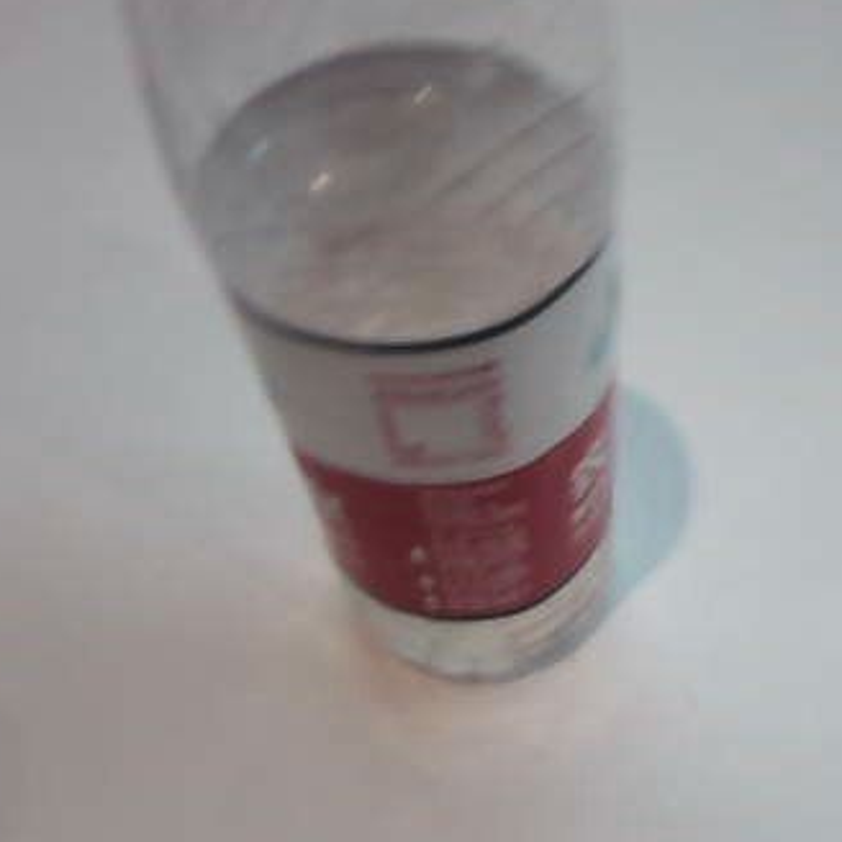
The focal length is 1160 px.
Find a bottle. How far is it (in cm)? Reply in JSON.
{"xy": [376, 75], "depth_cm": 15.1}
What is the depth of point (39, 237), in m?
0.35
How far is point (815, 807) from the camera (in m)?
0.25
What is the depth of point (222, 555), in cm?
28.9
